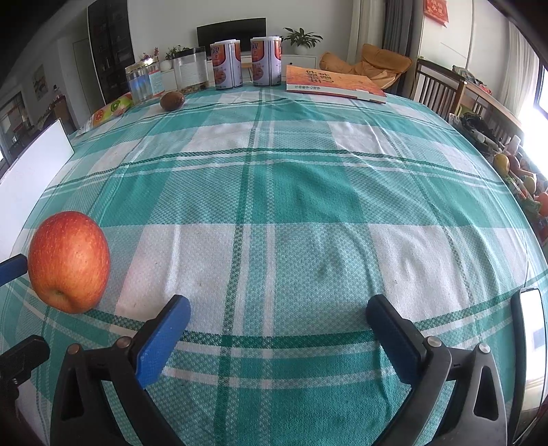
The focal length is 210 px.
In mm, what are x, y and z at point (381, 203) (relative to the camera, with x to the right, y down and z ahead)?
(85, -26, 156)

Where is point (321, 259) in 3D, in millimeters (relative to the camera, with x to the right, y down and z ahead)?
(27, 15, 127)

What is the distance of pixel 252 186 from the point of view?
16.7 cm

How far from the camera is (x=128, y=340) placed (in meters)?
0.06

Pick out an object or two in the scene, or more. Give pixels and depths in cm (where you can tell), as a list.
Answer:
- clear jars [144,82]
- brown kiwi [172,100]: 28.8 cm

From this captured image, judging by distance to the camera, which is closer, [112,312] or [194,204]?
[112,312]

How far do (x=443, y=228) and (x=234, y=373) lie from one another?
0.615 ft

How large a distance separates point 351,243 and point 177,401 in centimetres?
14.1

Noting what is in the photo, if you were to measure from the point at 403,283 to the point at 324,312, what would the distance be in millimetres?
56

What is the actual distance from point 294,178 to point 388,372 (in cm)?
15.6

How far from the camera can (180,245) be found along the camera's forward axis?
133mm

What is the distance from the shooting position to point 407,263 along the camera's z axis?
12.3cm

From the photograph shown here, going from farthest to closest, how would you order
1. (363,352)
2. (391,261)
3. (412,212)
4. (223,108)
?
(223,108)
(412,212)
(391,261)
(363,352)

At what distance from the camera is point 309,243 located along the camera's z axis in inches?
5.26

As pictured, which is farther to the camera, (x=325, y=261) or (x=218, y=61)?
(x=218, y=61)

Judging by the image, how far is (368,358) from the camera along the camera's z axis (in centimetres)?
8.9

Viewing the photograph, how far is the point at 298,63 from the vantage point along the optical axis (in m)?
1.90

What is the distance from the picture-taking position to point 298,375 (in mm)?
87
